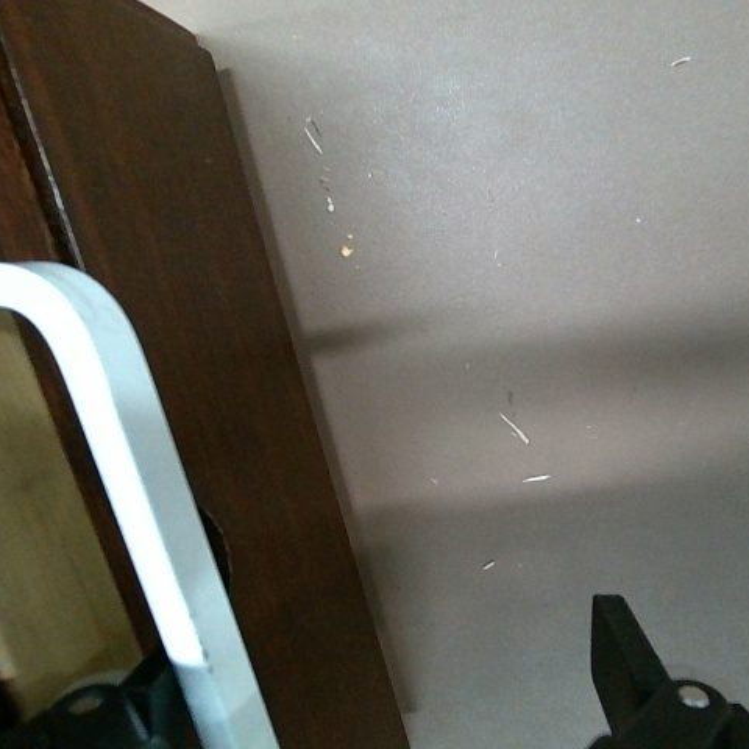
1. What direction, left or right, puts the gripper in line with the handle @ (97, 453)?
Left
